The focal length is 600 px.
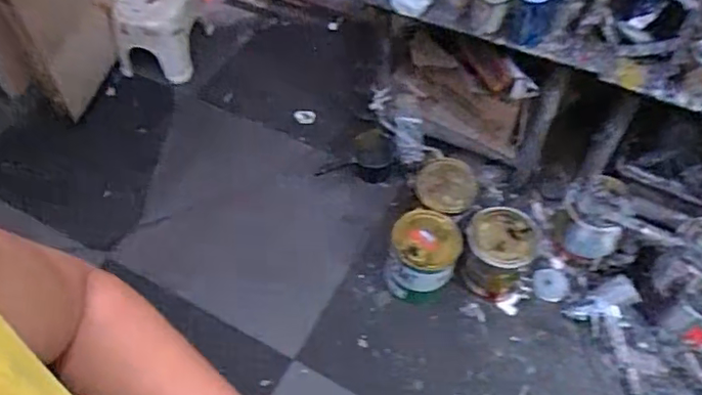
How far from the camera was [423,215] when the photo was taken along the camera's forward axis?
4.768 feet

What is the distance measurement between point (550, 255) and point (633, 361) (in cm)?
35.0

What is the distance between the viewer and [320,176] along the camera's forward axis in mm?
1863

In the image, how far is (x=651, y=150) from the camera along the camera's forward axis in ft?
4.995

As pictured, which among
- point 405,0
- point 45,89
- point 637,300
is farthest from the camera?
point 45,89

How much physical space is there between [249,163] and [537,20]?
1093mm

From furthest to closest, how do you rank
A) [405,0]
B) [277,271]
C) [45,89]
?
[45,89] > [277,271] > [405,0]

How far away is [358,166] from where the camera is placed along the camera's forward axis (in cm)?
182.9

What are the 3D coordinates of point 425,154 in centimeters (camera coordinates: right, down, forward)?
(21.7, -12.7, 176.0)

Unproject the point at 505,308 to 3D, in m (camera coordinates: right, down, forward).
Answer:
(0.391, 0.282, 1.525)

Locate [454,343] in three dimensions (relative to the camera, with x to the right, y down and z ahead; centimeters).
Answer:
(25.9, 36.3, 149.8)

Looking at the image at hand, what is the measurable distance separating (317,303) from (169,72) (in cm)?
95.8

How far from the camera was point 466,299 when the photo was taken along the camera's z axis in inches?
60.72

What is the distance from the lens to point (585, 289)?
1616mm

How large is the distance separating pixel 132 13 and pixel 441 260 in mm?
1277

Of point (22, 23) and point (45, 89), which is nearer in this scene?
point (22, 23)

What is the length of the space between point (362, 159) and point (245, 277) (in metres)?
0.505

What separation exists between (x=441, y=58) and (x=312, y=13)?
2.549 ft

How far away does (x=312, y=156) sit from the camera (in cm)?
191.9

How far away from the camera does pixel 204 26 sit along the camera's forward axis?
2240mm

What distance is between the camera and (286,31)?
2292 millimetres

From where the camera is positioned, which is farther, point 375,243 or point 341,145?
point 341,145

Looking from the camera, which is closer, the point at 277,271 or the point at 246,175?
the point at 277,271
